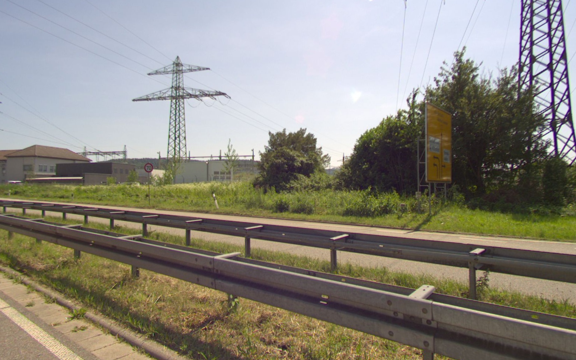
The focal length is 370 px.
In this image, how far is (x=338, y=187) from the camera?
27144 mm

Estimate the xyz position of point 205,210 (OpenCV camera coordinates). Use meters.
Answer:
(-5.26, 1.88, 23.55)

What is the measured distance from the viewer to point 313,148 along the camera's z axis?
34.9 m

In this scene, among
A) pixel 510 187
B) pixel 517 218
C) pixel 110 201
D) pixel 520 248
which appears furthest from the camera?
pixel 110 201

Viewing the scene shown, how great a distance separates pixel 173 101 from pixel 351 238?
2382 inches

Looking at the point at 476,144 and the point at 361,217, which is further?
the point at 476,144

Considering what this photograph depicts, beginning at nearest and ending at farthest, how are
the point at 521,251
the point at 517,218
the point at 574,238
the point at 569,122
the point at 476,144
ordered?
the point at 521,251 < the point at 574,238 < the point at 517,218 < the point at 476,144 < the point at 569,122

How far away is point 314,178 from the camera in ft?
104

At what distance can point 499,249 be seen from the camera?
9847 millimetres

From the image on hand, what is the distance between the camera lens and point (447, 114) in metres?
18.4

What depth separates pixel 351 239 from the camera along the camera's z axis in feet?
37.9

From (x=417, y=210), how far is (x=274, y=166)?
49.6ft

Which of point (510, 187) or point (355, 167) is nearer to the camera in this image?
point (510, 187)

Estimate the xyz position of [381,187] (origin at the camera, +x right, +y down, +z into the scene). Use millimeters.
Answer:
(6156, 464, 24882)

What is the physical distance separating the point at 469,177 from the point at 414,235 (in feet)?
48.7

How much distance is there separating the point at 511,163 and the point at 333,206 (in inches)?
438

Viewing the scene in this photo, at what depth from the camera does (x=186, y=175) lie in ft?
151

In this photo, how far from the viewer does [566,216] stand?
55.5ft

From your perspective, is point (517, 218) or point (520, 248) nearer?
point (520, 248)

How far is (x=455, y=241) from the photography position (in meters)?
11.7

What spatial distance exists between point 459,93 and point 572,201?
334 inches

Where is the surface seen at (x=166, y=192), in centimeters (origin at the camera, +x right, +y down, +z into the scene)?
(-1164, 118, 3506)

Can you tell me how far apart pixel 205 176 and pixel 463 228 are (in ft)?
110
